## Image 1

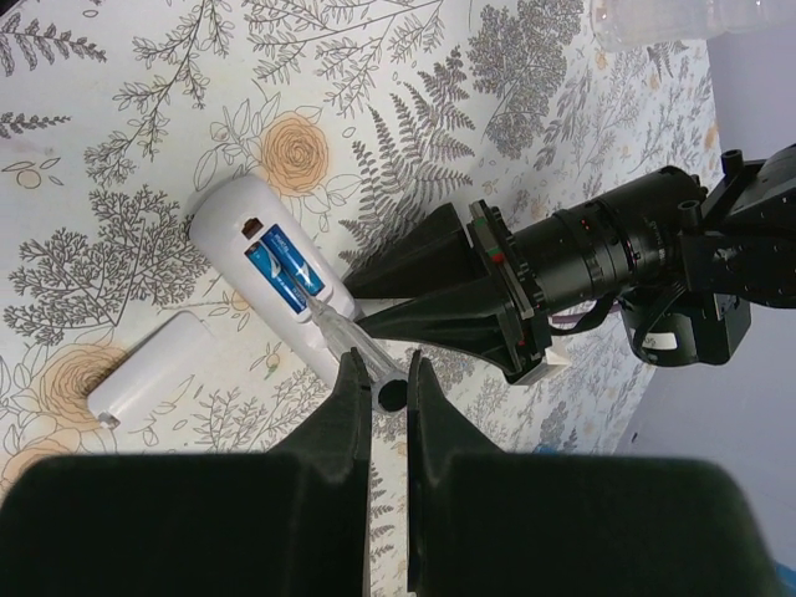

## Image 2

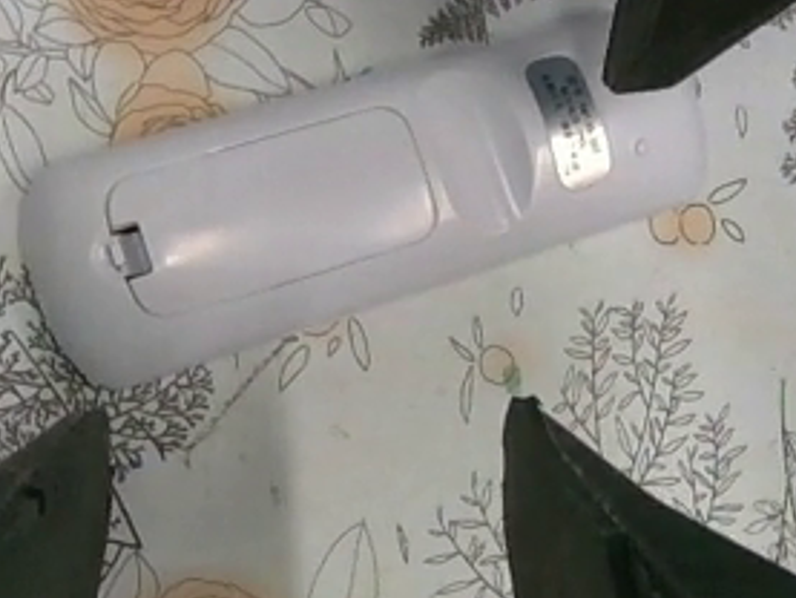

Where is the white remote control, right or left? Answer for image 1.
left

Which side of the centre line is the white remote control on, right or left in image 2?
left

